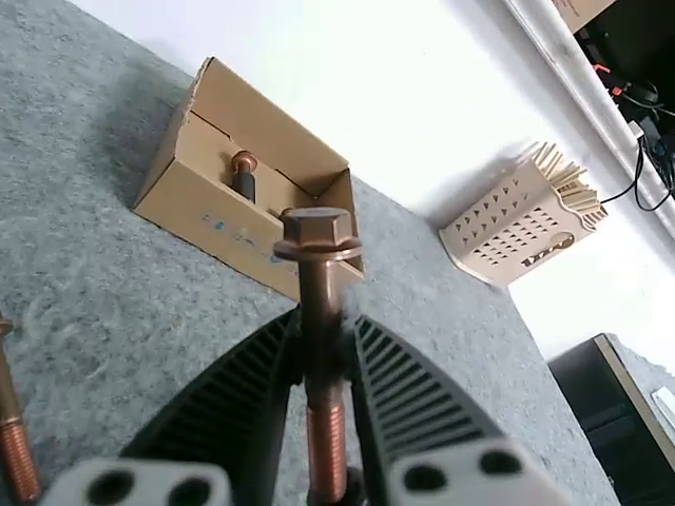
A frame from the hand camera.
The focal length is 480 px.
Operator: depth of the cardboard box at column 227, row 216
Answer in centimetres. Digits only.
Robot: 28.7
Operator: How far does the camera sit from pixel column 13, row 423? Answer in centimetres. Digits only.
Robot: 17.0
Operator: Could you work out the distance between the cardboard box at column 227, row 216 and the beige perforated holder at column 522, row 226? Answer in centimetres. Digits only.
Robot: 44.2
Operator: Okay, the beige perforated holder at column 522, row 226 versus the copper bolt at column 317, row 306: which one's closer to the camera?
Robot: copper bolt
Operator: farther from camera: pixel column 512, row 289 or pixel column 190, row 459?
Robot: pixel column 512, row 289
Operator: Please compute the straight-line distance between pixel column 62, row 38 and the copper bolt at column 317, row 306. Answer in centimetres. Digits only.
Robot: 33.5
Operator: Which is more close to camera, pixel column 152, row 200 or pixel column 62, row 38?
Robot: pixel column 152, row 200
